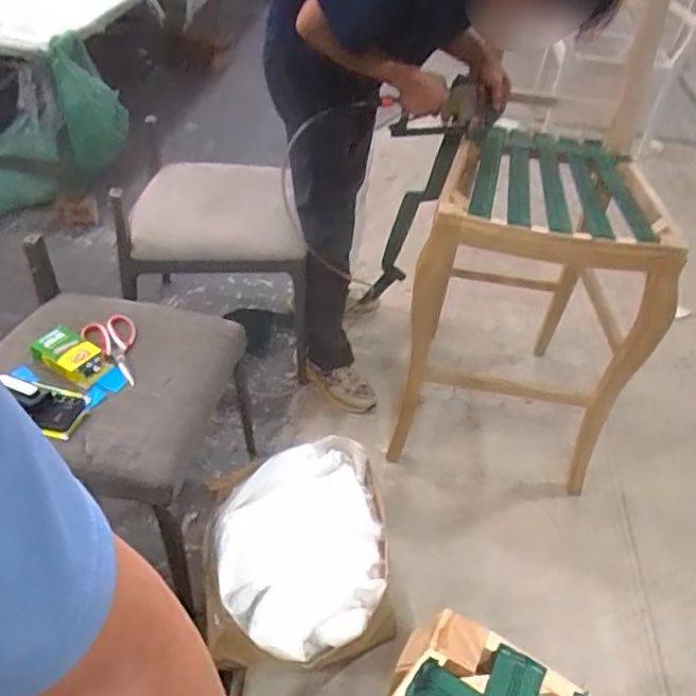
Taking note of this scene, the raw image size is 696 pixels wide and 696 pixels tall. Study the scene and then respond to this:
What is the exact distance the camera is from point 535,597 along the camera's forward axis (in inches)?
56.29

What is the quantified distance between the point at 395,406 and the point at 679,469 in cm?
81.2

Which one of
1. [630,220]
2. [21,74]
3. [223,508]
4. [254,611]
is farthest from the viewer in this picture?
[21,74]

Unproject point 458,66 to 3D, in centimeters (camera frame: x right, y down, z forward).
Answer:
(24.1, -61.2, 139.5)

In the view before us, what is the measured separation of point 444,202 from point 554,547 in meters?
0.85

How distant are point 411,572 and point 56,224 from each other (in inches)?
71.99

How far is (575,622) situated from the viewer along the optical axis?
1.40 meters

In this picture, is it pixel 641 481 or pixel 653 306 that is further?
pixel 641 481

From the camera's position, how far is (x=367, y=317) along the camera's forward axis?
210.0 centimetres

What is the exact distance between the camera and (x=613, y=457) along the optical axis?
168.4 cm

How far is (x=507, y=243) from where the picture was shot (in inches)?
47.96

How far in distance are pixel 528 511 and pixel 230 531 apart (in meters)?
0.74

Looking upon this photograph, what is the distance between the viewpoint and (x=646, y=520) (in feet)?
5.16

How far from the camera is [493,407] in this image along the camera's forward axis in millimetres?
1831

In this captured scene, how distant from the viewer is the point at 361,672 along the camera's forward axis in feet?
4.19

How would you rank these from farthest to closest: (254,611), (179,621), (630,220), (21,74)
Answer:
(21,74)
(630,220)
(254,611)
(179,621)

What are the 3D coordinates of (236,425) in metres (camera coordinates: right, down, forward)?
(-0.305, 0.212, 1.747)

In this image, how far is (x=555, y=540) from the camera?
1.52m

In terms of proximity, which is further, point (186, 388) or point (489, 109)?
point (489, 109)

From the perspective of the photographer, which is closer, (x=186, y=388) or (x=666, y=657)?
(x=186, y=388)

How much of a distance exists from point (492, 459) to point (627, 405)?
0.44m

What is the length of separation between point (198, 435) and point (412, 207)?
859 mm

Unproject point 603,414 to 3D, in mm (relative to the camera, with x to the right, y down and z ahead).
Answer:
(590, 153, 1484)
